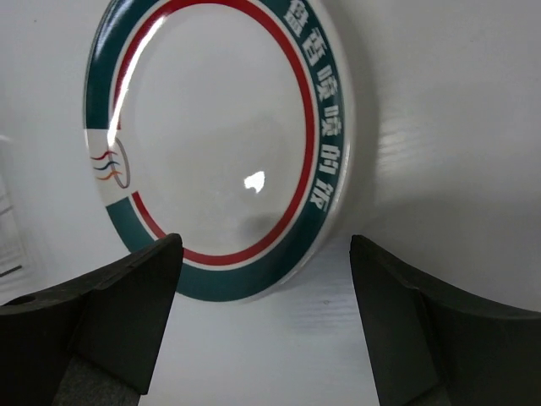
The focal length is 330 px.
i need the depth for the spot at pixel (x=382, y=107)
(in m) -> Around 0.135 m.
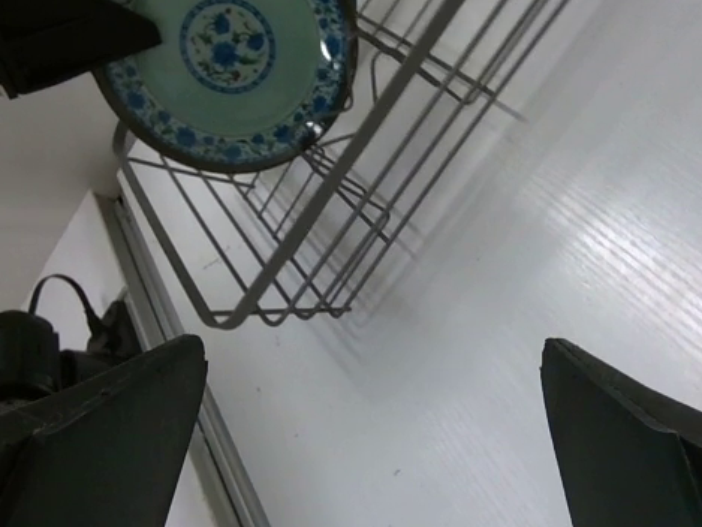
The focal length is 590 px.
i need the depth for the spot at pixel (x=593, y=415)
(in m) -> Around 0.107 m.
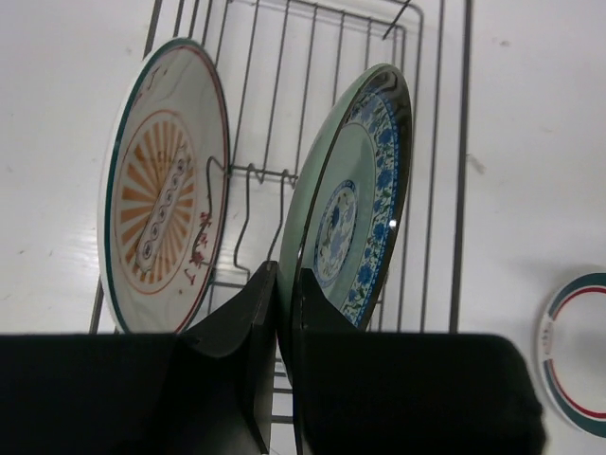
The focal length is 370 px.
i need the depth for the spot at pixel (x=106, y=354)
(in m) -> Around 0.033 m.
